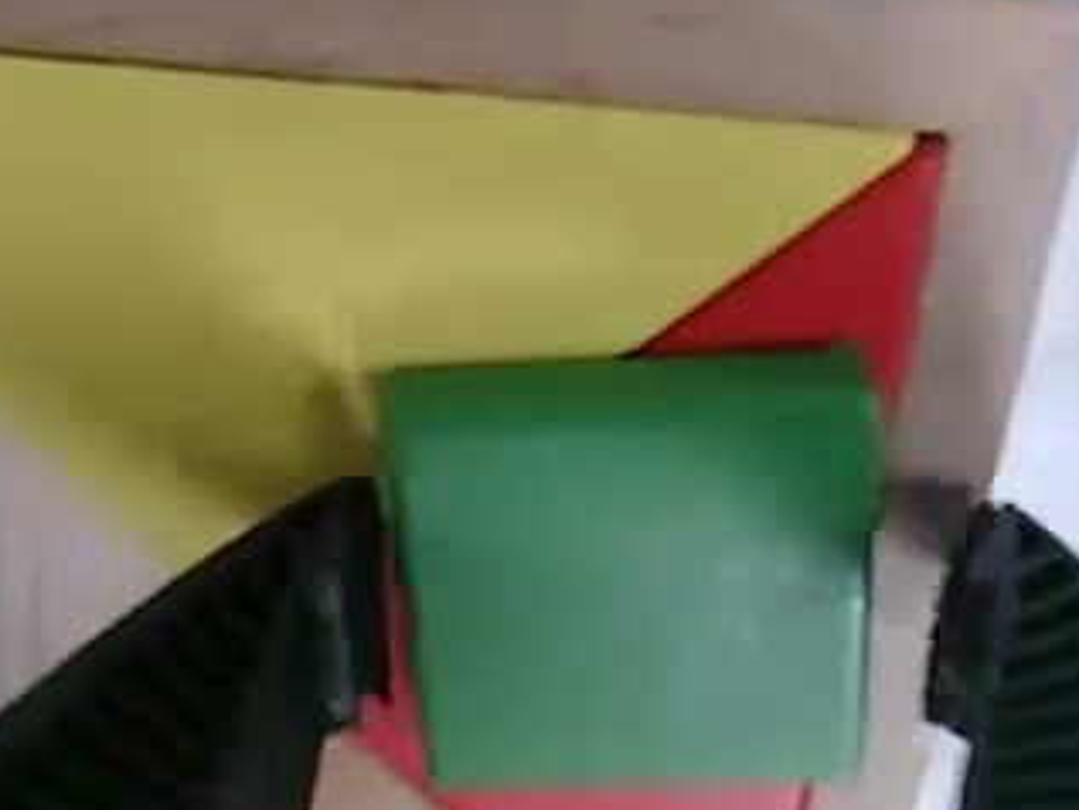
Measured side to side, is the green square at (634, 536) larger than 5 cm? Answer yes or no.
no
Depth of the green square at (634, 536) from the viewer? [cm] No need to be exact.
I'd say 12 cm.
